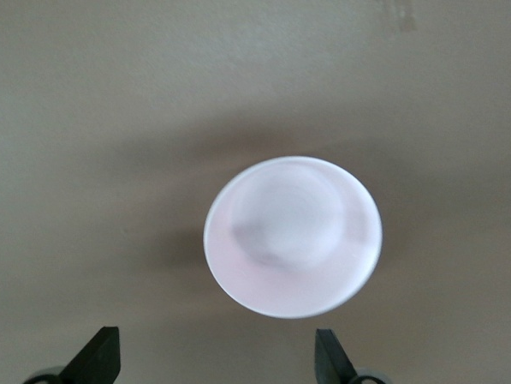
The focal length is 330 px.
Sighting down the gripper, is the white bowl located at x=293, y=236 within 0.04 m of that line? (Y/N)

N

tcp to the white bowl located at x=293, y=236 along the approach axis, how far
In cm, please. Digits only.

11.5

